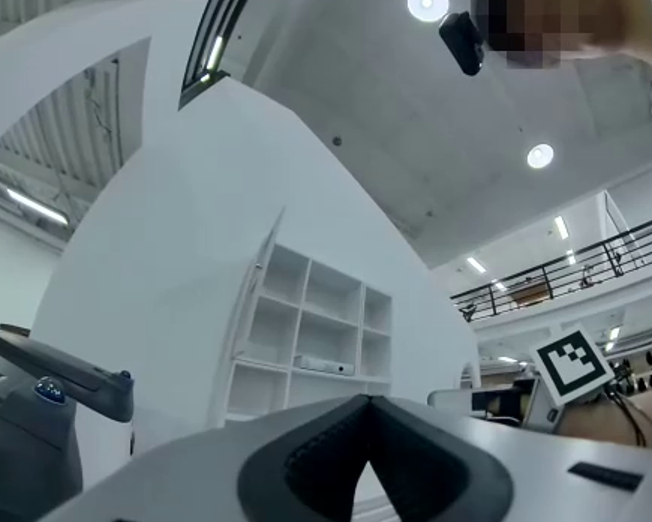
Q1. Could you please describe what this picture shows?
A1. A tilted wide-angle view from behind dark gripper fingers shows a bright indoor space with white walls, a built-in white shelving unit, ceiling lights and an upper level with a black railing.

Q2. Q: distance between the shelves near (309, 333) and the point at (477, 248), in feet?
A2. The distance is about 19.4 ft.

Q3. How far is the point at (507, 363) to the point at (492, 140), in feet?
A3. About 22.0 ft.

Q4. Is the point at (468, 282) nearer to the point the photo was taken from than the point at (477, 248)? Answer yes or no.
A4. no

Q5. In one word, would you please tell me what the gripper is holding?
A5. Nothing.

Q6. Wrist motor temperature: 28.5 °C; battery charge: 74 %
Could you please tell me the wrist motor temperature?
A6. The wrist motor temperature is 28.5 °C.

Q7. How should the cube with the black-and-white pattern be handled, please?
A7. Gently, without covering its pattern.

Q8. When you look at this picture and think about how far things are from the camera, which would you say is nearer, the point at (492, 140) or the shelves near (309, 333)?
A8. The shelves near (309, 333), by the look of it.

